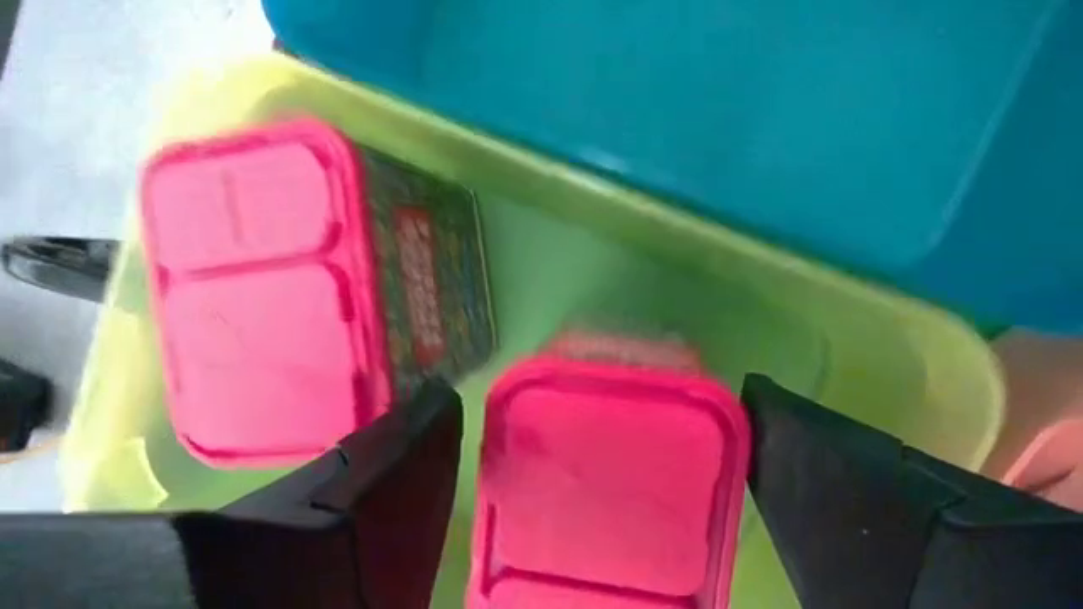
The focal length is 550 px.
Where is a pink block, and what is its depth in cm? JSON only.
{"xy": [611, 482], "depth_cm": 8.9}
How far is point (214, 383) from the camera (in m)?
0.106
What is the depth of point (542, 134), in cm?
17.7
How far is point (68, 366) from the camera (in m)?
0.228
